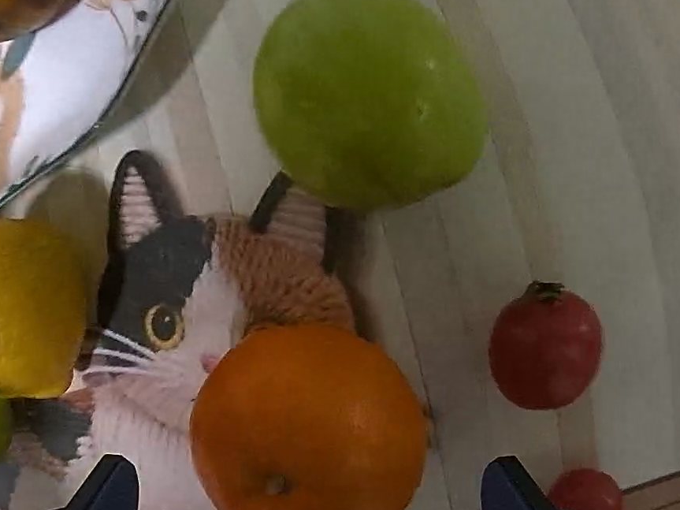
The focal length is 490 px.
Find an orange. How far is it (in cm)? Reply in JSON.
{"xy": [304, 428], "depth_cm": 10.7}
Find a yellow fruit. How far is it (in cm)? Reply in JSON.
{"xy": [6, 300], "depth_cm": 12.6}
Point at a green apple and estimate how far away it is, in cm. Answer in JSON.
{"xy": [370, 108], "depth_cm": 9.1}
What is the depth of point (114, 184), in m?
0.163
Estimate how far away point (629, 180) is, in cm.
11.3
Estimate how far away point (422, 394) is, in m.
0.143
